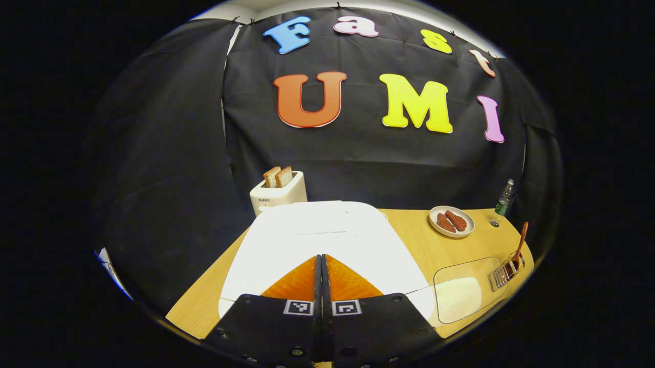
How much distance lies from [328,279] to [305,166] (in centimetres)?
59.0

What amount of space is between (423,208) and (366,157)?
0.39 m

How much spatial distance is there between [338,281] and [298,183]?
0.43 meters

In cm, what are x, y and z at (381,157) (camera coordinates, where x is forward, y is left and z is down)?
(61.3, -21.7, -13.2)

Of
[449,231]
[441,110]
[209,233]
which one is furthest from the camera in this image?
[209,233]

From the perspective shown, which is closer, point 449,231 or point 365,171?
point 449,231

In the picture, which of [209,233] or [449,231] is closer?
[449,231]

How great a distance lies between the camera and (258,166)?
27.30 inches

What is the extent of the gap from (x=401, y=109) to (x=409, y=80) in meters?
0.17

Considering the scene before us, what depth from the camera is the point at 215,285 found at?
0.24 meters

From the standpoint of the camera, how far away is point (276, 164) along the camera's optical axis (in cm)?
66.5

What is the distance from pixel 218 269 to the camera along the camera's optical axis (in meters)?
0.29

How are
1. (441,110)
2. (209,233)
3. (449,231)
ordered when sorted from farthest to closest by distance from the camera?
(209,233), (441,110), (449,231)

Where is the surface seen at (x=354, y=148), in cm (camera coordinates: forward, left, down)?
(61.4, -11.0, -16.6)

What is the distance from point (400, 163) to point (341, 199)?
304 millimetres

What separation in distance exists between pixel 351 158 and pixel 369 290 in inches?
23.14

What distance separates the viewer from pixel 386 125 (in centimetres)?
56.7

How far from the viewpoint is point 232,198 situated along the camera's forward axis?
0.68 metres

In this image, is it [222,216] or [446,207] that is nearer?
[446,207]

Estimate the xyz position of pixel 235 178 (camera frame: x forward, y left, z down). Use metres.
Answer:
(0.682, 0.429, -0.042)

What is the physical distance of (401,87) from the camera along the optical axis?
0.49 meters

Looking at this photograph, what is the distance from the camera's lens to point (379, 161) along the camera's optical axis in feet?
2.04

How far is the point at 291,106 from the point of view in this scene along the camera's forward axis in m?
0.58
